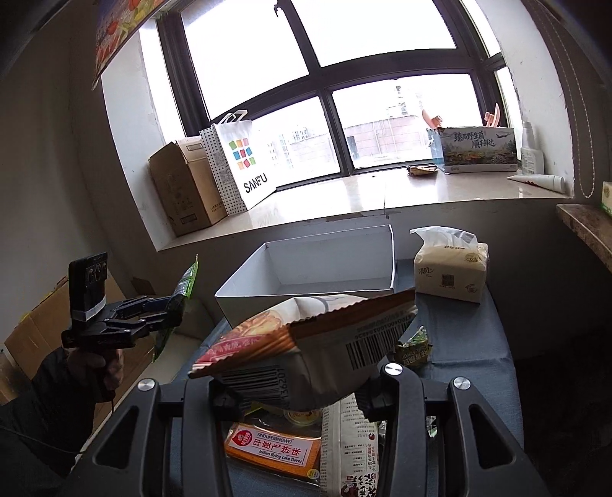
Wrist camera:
What's the depth of the spot at pixel column 171, row 260 in this frame? Reply in plain English. In this image, the depth of the spot at pixel column 171, row 260 is roughly 87.9 centimeters.
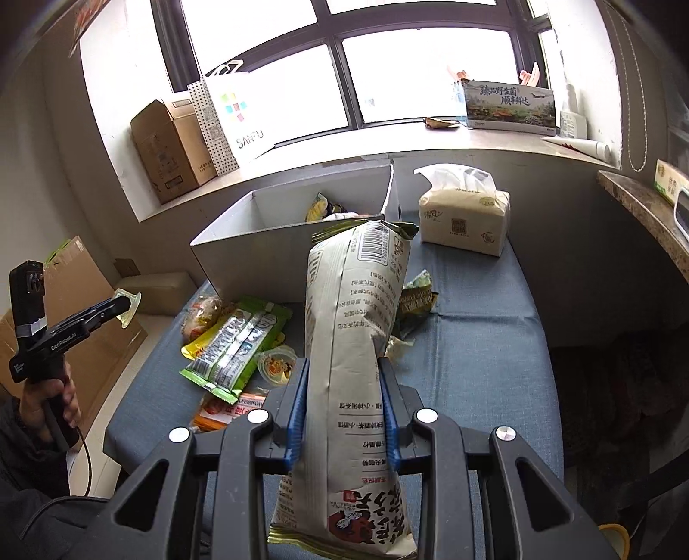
What's the depth of the spot at pixel column 500, row 366 in this frame? Reply in plain English. In this image, the depth of the spot at pixel column 500, row 366 is roughly 22.7 centimeters.
